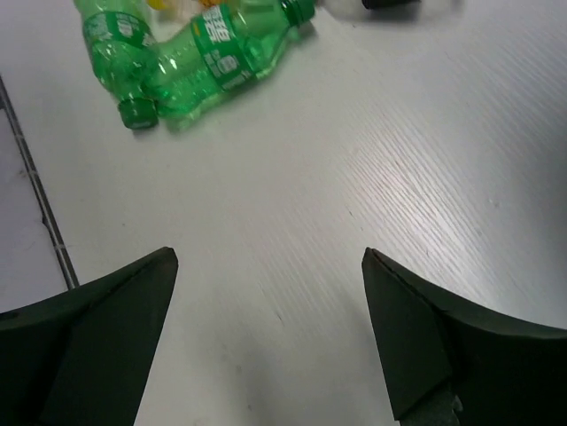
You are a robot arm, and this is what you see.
Query: Can you tell me whether the metal rail near column 40, row 209 or the green bottles near column 213, row 53 is closer to the camera?
Result: the green bottles
Query: Find the distance between the surface at column 271, row 302 and the camera.
Result: about 27.2 cm
Query: I want to know how far the surface at column 125, row 392 is from the camera.
Result: about 10.4 cm
Query: What's the depth to the surface at column 423, row 234?
Result: about 25.0 cm
Query: Which one is closer up, the surface at column 100, row 99 or the surface at column 495, row 326?
Result: the surface at column 495, row 326
